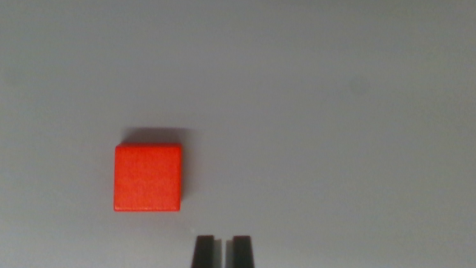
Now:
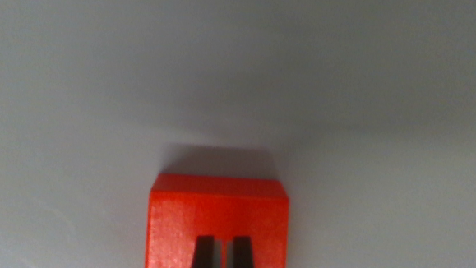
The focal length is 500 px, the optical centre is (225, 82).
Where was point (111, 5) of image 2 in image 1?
[95, 61]
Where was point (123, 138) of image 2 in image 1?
[102, 125]
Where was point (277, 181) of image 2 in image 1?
[179, 144]
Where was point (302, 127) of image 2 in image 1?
[191, 117]
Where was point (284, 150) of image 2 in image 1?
[182, 128]
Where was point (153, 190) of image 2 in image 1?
[117, 147]
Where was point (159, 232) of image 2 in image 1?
[120, 166]
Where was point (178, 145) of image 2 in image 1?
[130, 128]
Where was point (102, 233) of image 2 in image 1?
[93, 174]
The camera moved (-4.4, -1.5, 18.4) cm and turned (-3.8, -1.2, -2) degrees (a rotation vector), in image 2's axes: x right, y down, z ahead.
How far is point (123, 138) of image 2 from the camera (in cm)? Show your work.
Same point in image 1: (102, 125)
Lens distortion: small
With the camera's turn undone = (102, 125) rotated by (3.8, 1.2, 2) degrees = (113, 88)
Disparity in y = 88 - 138 = -50 px
Pixels from centre = 88 - 82 = 6 px
Depth = (focal length * move down - pixels from centre * move ahead) / disparity = (500 * (-1.5) - 6 * 18.4) / (-50) = (-750 - 110.4) / (-50) = -860.4 / (-50) = 17.2 cm
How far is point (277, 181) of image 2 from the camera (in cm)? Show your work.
Same point in image 1: (179, 144)
Lens distortion: small
With the camera's turn undone = (179, 144) rotated by (3.8, 1.2, 2) degrees = (188, 109)
Disparity in x = 188 - 277 = -89 px
Pixels from centre = 188 - 225 = -37 px
Depth = (focal length * move right - pixels from centre * move ahead) / disparity = (500 * (-4.4) - (-37) * 18.4) / (-89) = (-2200 - (-680.8)) / (-89) = -1519.2 / (-89) = 17.1 cm
